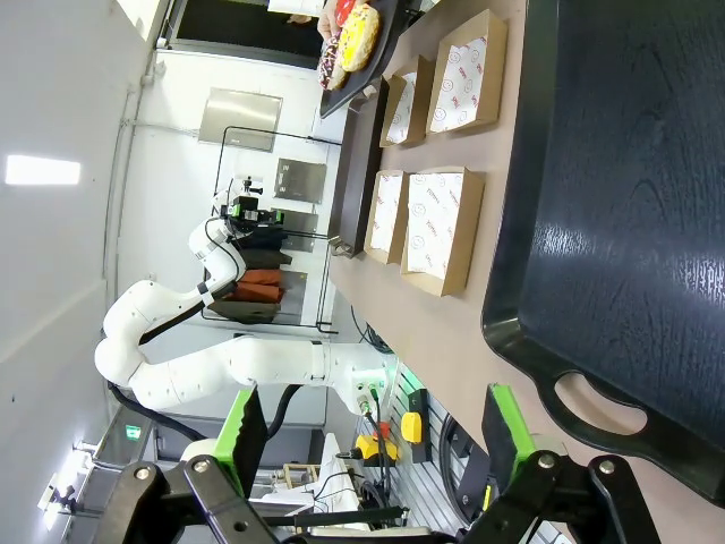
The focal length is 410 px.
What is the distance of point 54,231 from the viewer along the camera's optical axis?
2.48 metres

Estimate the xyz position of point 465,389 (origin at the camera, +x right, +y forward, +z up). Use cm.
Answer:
(11.0, 42.6, -11.6)

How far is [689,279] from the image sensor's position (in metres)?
0.19

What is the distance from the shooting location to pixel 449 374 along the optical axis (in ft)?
1.51

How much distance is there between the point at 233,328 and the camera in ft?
14.47

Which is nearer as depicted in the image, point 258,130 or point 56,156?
point 56,156

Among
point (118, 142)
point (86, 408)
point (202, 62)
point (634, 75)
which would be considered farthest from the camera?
point (202, 62)

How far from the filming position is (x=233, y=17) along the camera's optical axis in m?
3.98

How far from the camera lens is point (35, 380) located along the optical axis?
2.23m

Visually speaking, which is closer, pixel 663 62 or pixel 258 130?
pixel 663 62

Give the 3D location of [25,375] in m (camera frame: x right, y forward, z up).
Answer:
(-2.311, 2.079, -0.639)

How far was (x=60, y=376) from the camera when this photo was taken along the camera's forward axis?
267.4 centimetres

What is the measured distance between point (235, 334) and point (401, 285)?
4113 millimetres

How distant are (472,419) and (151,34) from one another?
16.253ft

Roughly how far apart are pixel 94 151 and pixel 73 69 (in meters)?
0.92

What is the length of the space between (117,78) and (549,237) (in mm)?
4187

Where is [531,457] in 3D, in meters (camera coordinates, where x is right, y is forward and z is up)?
(0.052, 0.112, -0.054)

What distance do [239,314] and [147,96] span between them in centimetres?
267.5

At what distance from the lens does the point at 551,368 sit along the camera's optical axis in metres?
0.29

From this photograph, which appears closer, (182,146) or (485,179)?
(485,179)

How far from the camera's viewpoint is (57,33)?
5.911 feet

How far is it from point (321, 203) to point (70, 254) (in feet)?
8.77

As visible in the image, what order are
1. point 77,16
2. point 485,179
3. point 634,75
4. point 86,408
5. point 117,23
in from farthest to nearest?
1. point 86,408
2. point 117,23
3. point 77,16
4. point 485,179
5. point 634,75
